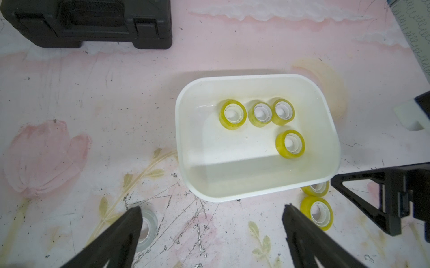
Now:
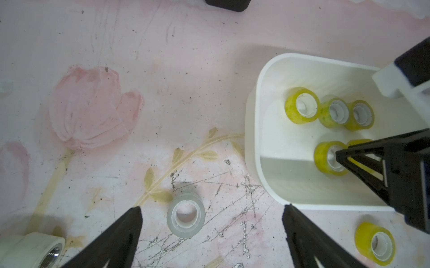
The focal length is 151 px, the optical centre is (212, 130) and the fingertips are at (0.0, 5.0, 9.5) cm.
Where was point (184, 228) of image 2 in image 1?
[139, 243]
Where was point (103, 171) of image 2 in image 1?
[60, 210]
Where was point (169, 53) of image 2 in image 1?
[110, 95]
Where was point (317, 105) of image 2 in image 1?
[243, 111]
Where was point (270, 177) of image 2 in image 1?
[214, 180]
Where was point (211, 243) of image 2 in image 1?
[169, 252]
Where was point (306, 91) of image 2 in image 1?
[232, 102]
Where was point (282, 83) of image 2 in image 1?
[211, 99]
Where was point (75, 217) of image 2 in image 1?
[36, 259]
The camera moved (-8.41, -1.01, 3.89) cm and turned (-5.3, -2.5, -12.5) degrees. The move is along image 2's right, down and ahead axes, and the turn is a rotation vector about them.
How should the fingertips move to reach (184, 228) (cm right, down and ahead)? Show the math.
In image 1: (139, 243)
Lens distortion: small
Without the rotation = (139, 243) rotated by (5.3, 2.5, 12.5) degrees = (131, 205)
Shift in x = 131 - 184 = -53 px
Pixels from centre = 131 - 212 = -81 px
Depth = (focal length * move right - pixels from centre * move ahead) / shift = (151 * (-8.41) - (-81) * 3.89) / (-53) = (-1269.91 - (-315.09)) / (-53) = -954.82 / (-53) = 18.0 cm
Right of the camera ≈ -3.4 cm
Down from the camera ≈ 10.9 cm
Offset = (right, down, depth) - fingertips = (-3.4, 10.9, 18.0) - (0.0, 5.0, 9.5) = (-3.4, 5.9, 8.5) cm
Is that point where the fingertips would close? no
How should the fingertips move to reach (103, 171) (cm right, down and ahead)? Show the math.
In image 1: (60, 210)
Lens distortion: small
Without the rotation = (60, 210) rotated by (5.3, 2.5, 12.5) degrees = (66, 159)
Shift in x = 66 - 103 = -37 px
Pixels from centre = 66 - 212 = -146 px
Depth = (focal length * move right - pixels from centre * move ahead) / shift = (151 * (-8.41) - (-146) * 3.89) / (-37) = (-1269.91 - (-567.94)) / (-37) = -701.97 / (-37) = 19.0 cm
Right of the camera ≈ -13.7 cm
Down from the camera ≈ 4.9 cm
Offset = (right, down, depth) - fingertips = (-13.7, 4.9, 19.0) - (0.0, 5.0, 9.5) = (-13.7, -0.1, 9.5) cm
Is that point where the fingertips would close? no
